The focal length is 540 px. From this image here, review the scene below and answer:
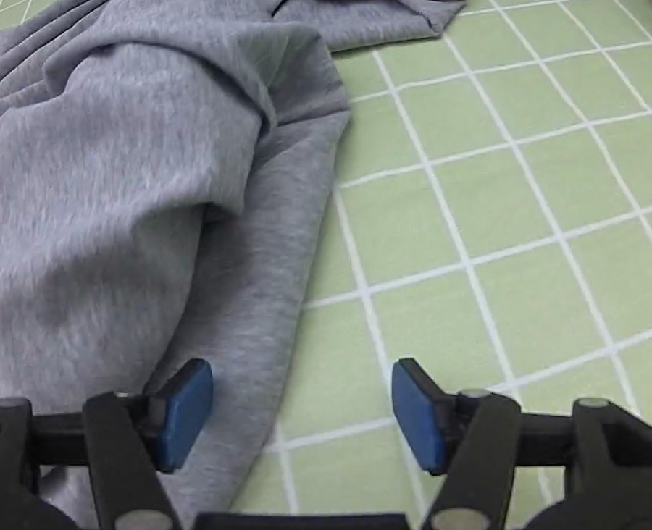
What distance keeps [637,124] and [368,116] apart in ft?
0.405

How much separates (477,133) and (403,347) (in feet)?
0.324

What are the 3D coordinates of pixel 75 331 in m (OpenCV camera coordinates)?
(-0.068, 0.019, 0.135)

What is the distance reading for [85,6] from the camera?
26.2cm

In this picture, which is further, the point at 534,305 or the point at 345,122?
the point at 345,122

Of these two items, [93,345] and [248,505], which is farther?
[248,505]

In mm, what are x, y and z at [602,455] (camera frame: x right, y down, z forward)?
(42, 30, 72)

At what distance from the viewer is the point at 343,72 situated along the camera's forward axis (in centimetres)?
24.5

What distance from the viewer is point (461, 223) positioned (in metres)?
0.196

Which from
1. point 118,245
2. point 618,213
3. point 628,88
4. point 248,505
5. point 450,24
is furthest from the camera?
point 450,24

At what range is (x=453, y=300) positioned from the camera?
0.597 ft

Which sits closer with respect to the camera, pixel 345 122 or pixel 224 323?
pixel 224 323

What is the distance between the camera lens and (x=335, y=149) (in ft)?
0.700

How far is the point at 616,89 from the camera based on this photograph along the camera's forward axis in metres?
0.219

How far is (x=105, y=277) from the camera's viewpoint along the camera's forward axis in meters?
0.136

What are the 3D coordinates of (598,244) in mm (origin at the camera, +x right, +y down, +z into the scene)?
(102, -7, 183)

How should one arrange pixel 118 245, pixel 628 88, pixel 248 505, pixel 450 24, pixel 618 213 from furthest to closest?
pixel 450 24, pixel 628 88, pixel 618 213, pixel 248 505, pixel 118 245

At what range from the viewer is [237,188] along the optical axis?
0.556 feet

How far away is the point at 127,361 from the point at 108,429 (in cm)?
6.4

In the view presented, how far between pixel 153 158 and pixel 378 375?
0.320ft

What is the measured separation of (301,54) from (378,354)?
0.398 feet

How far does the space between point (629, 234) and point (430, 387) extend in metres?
0.121

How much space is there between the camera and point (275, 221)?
19.1 cm
